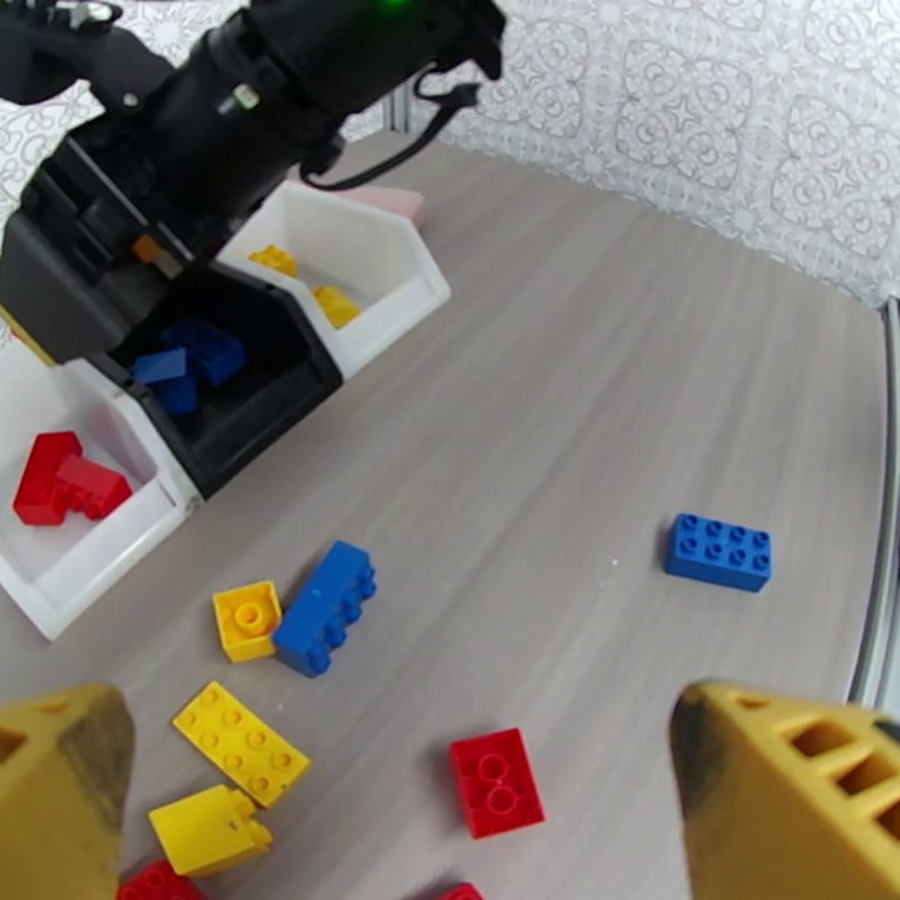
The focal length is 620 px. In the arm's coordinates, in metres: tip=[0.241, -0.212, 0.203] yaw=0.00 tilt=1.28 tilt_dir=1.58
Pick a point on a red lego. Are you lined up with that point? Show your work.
Red lego: at (493, 773)
Where the gripper would land, going straight down: (408, 850)
Error right in the picture: about 0.038 m
Error up in the picture: about 0.033 m
Picture right, in the arm's axes = (cos(yaw), sin(yaw)) = (cos(0.00), sin(0.00)) = (1.000, 0.000)
Picture up, in the arm's axes = (-sin(yaw), cos(yaw)) = (0.000, 1.000)
Move = error right * picture right + error up * picture up = 0.038 * (1.000, 0.000) + 0.033 * (0.000, 1.000) = (0.038, 0.033) m
Goal = tip + move = (0.241, -0.212) + (0.038, 0.033) = (0.279, -0.179) m
Length of the move = sqrt(0.038^2 + 0.033^2) = 0.050 m
Lined up (within 0.02 m)? 0.050 >= 0.02, so no
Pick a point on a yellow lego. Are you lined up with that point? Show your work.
Yellow lego: at (230, 736)
Where the gripper would land, going straight down: (408, 850)
Error right in the picture: about -0.083 m
Error up in the picture: about 0.053 m
Picture right, in the arm's axes = (cos(yaw), sin(yaw)) = (cos(0.00), sin(0.00)) = (1.000, 0.000)
Picture up, in the arm's axes = (-sin(yaw), cos(yaw)) = (0.000, 1.000)
Move = error right * picture right + error up * picture up = -0.083 * (1.000, 0.000) + 0.053 * (0.000, 1.000) = (-0.083, 0.053) m
Goal = tip + move = (0.241, -0.212) + (-0.083, 0.053) = (0.158, -0.159) m
Length of the move = sqrt((-0.083)^2 + 0.053^2) = 0.098 m
Lined up (within 0.02 m)? 0.098 >= 0.02, so no
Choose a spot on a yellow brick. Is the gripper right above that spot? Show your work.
Yellow brick: at (246, 610)
Where the gripper would land, going straight down: (408, 850)
Error right in the picture: about -0.079 m
Error up in the picture: about 0.117 m
Picture right, in the arm's axes = (cos(yaw), sin(yaw)) = (cos(0.00), sin(0.00)) = (1.000, 0.000)
Picture up, in the arm's axes = (-sin(yaw), cos(yaw)) = (0.000, 1.000)
Move = error right * picture right + error up * picture up = -0.079 * (1.000, 0.000) + 0.117 * (0.000, 1.000) = (-0.079, 0.117) m
Goal = tip + move = (0.241, -0.212) + (-0.079, 0.117) = (0.162, -0.095) m
Length of the move = sqrt((-0.079)^2 + 0.117^2) = 0.141 m
Lined up (within 0.02 m)? 0.141 >= 0.02, so no
